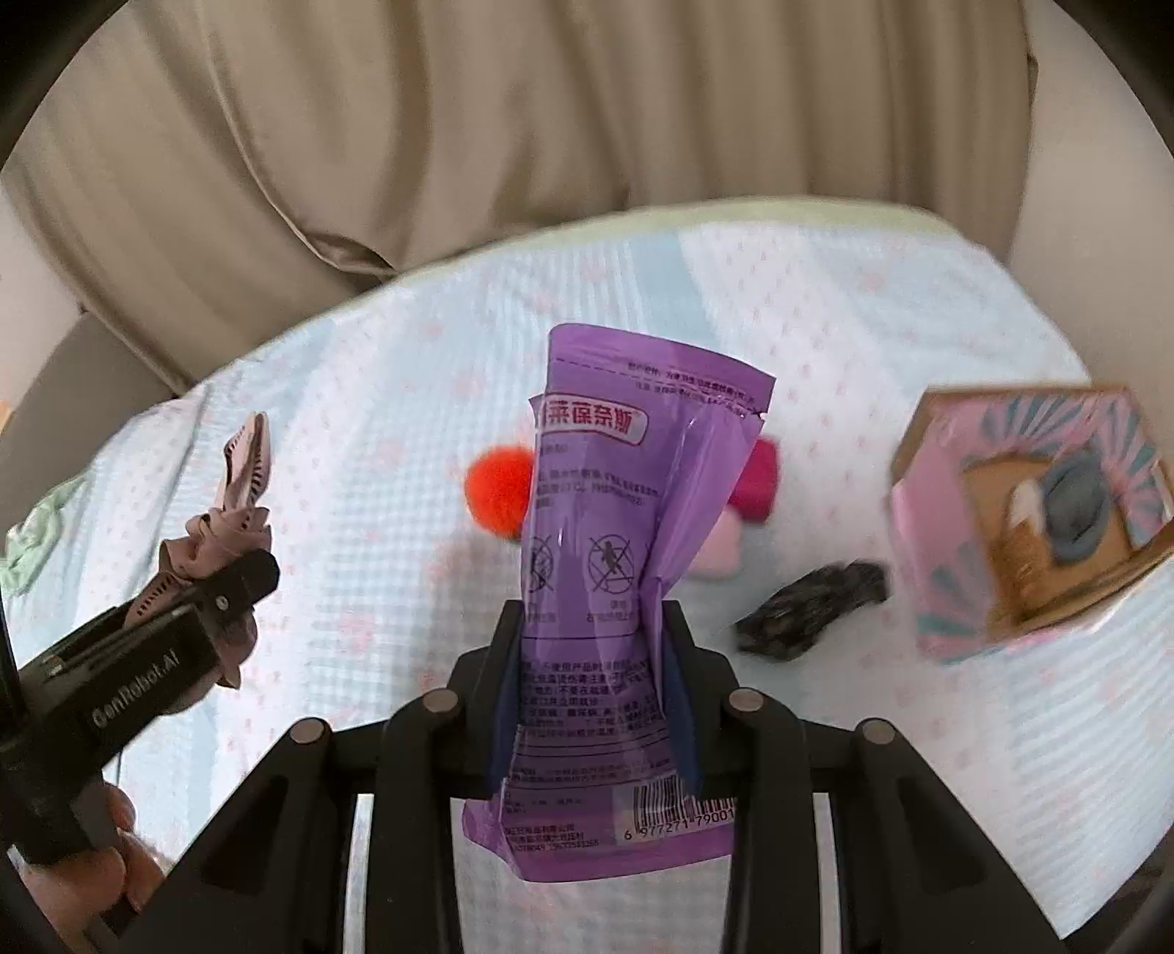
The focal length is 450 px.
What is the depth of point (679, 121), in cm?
51.3
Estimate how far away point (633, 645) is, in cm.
11.7
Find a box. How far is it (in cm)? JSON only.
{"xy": [939, 485], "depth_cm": 22.7}
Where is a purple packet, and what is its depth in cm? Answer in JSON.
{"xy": [650, 428], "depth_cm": 13.0}
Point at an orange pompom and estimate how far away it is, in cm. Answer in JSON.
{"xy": [495, 481], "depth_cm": 33.0}
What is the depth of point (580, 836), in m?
0.097
